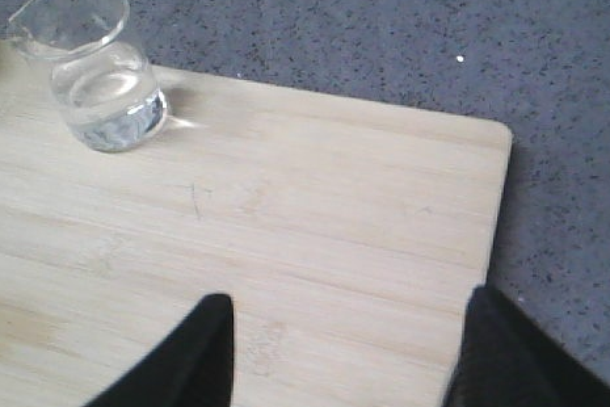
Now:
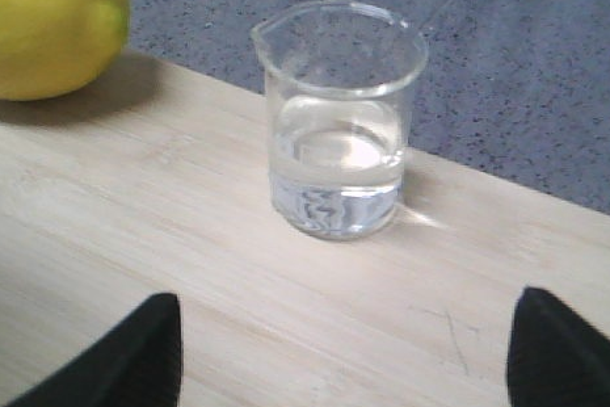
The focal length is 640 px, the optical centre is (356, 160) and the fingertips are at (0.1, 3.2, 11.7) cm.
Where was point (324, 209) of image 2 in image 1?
[102, 133]
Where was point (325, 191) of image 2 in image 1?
[98, 121]
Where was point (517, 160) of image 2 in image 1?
[281, 60]
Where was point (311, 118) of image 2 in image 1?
[81, 71]
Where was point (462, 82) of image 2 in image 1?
[248, 1]
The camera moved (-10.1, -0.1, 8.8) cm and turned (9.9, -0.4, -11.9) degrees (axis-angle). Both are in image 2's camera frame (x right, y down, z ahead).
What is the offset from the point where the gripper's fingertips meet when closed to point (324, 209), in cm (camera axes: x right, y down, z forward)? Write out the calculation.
Same point in image 1: (102, 133)
Lens distortion: small
With the camera's turn undone = (102, 133) rotated by (-9.9, 0.4, 11.9) degrees = (107, 192)
Parallax in x = 107 − 324 = -217 px
Pixels from centre = 107 − 356 = -249 px
Depth = (focal length × move right − pixels from centre × move ahead) ÷ parallax = (640 × (-10.1) − (-249) × 8.8) ÷ (-217) = (-6464 − (-2191.2)) ÷ (-217) = -4272.8 ÷ (-217) = 19.7 cm
Right of the camera = (x − centre x) × depth ÷ focal length = (324 − 356) × 19.7 ÷ 640 = -1.0 cm
Down from the camera = (y − centre y) × depth ÷ focal length = (209 − 160) × 19.7 ÷ 640 = 1.5 cm
Offset = (right, down, depth) − fingertips = (-1.0, 1.5, 19.7) − (0.1, 3.2, 11.7) = (-1.1, -1.7, 8.0) cm
Between the fingers? no
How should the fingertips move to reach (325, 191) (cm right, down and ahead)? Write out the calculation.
Same point in image 1: (98, 121)
Lens distortion: small
With the camera's turn undone = (98, 121) rotated by (-9.9, 0.4, 11.9) degrees = (106, 179)
Parallax in x = 106 − 325 = -219 px
Pixels from centre = 106 − 356 = -250 px
Depth = (focal length × move right − pixels from centre × move ahead) ÷ parallax = (640 × (-10.1) − (-250) × 8.8) ÷ (-219) = (-6464 − (-2200)) ÷ (-219) = -4264 ÷ (-219) = 19.5 cm
Right of the camera = (x − centre x) × depth ÷ focal length = (325 − 356) × 19.5 ÷ 640 = -0.9 cm
Down from the camera = (y − centre y) × depth ÷ focal length = (191 − 160) × 19.5 ÷ 640 = 0.9 cm
Offset = (right, down, depth) − fingertips = (-0.9, 0.9, 19.5) − (0.1, 3.2, 11.7) = (-1.0, -2.3, 7.8) cm
Between the fingers? no
